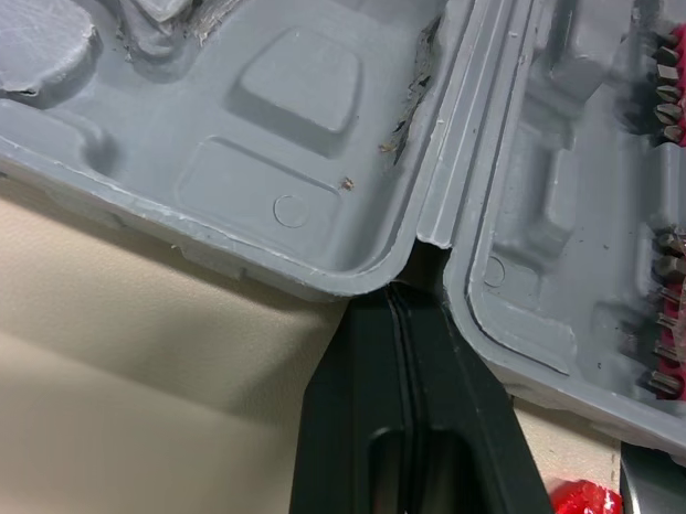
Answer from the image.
<question>Report the depth value at point x=380, y=94.
a) 2.2 inches b) 4.5 inches</question>
<answer>b) 4.5 inches</answer>
<question>Quick one: point x=331, y=381 or point x=189, y=174, which is farther out from the camera?
a) point x=331, y=381 b) point x=189, y=174</question>
<answer>b) point x=189, y=174</answer>
<question>please estimate depth for point x=569, y=164
a) 8.6 inches b) 4.6 inches</question>
<answer>b) 4.6 inches</answer>
<question>Given 7 inches, is point x=86, y=466 nearer the camera than that?
a) Yes b) No</question>
<answer>a) Yes</answer>
<question>What's the distance from my viewpoint to point x=351, y=304?
a) 3.2 inches b) 2.2 inches</question>
<answer>a) 3.2 inches</answer>
<question>depth from camera for point x=637, y=43
a) 5.9 inches b) 2.8 inches c) 4.1 inches d) 1.9 inches</question>
<answer>a) 5.9 inches</answer>
<question>Can you measure point x=331, y=381 to point x=86, y=466?
a) 2.0 inches b) 3.4 inches</question>
<answer>a) 2.0 inches</answer>
